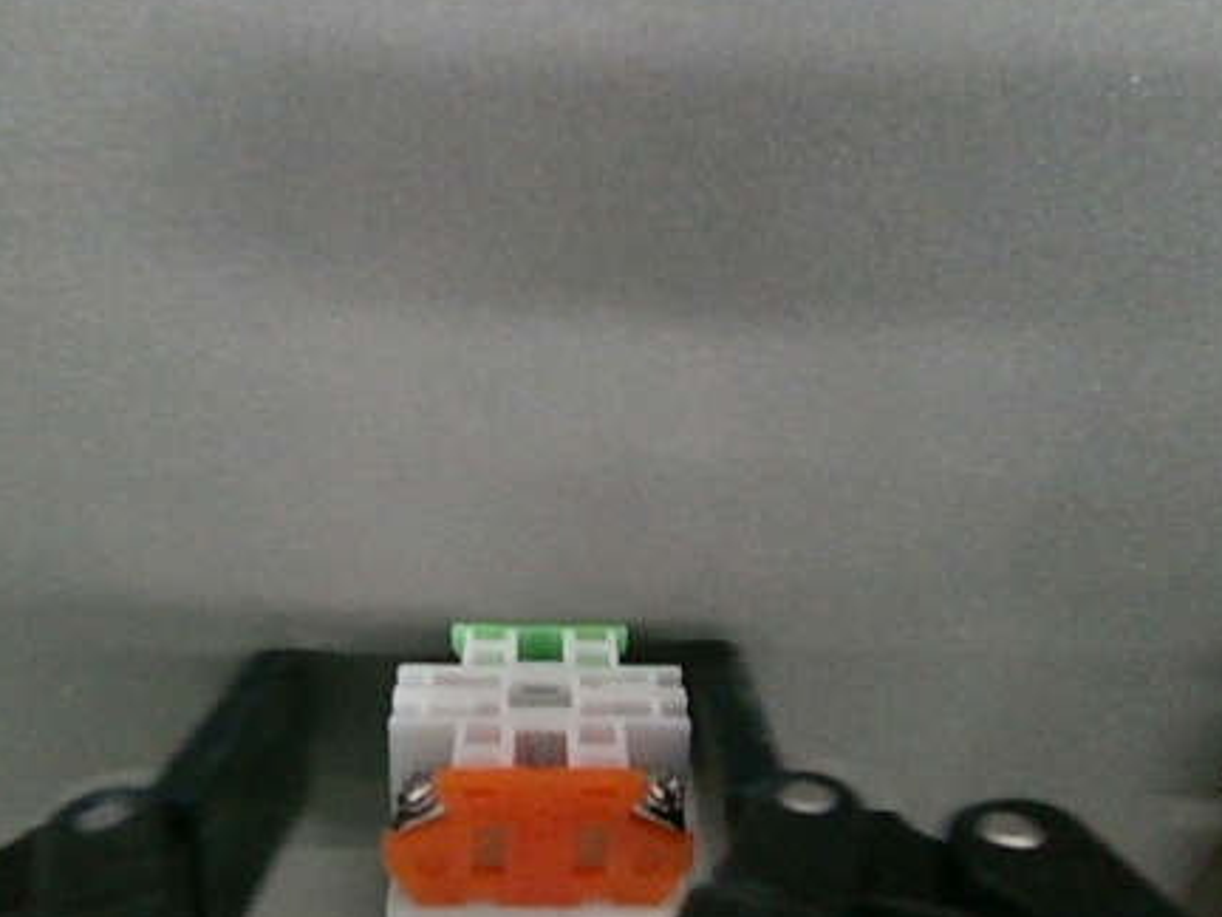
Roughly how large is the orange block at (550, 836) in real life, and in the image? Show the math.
True size ≈ 3.6 cm
Edges: (386, 836), (691, 836)
Apparent size = 691 − 386 = 305 px
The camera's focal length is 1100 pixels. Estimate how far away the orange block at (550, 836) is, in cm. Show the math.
Depth = focal length × true size ÷ apparent size = 1100 × 3.6 ÷ 305 = 13.0 cm
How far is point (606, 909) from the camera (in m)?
0.129
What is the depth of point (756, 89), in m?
0.125
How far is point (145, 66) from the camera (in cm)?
12.3
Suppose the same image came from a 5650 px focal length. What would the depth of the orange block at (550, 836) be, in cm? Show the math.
Depth = focal length × true size ÷ apparent size = 5650 × 3.6 ÷ 305 = 66.7 cm
